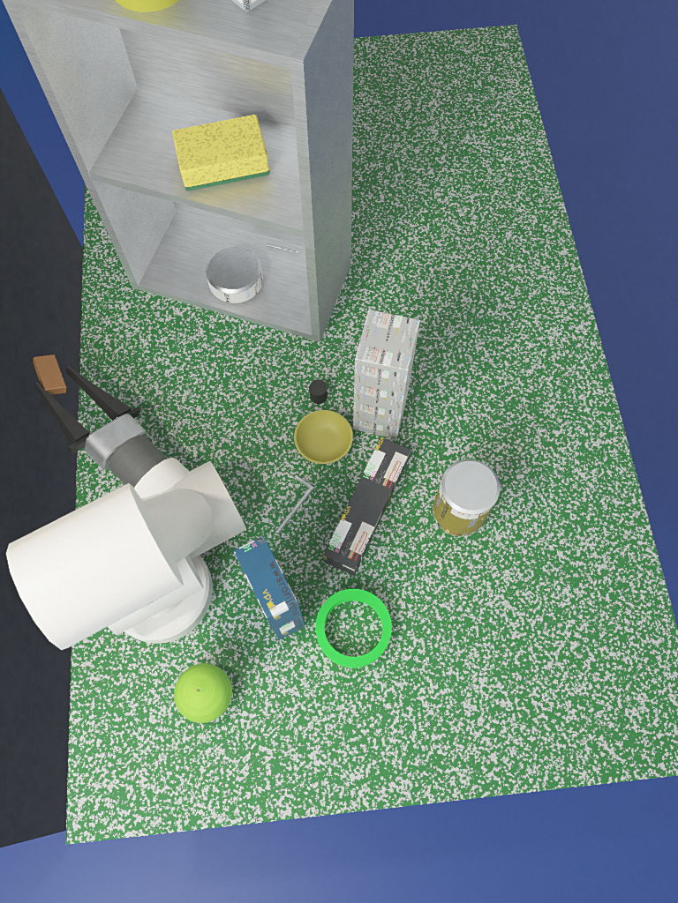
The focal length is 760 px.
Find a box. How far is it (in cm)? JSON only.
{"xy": [270, 587], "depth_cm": 85.0}
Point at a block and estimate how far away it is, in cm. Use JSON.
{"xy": [49, 374], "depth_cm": 104.4}
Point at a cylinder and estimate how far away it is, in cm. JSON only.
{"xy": [318, 391], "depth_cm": 109.8}
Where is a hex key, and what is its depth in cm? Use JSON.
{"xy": [297, 504], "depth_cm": 105.8}
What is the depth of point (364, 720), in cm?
95.6
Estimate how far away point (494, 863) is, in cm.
148.5
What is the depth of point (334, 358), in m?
1.151
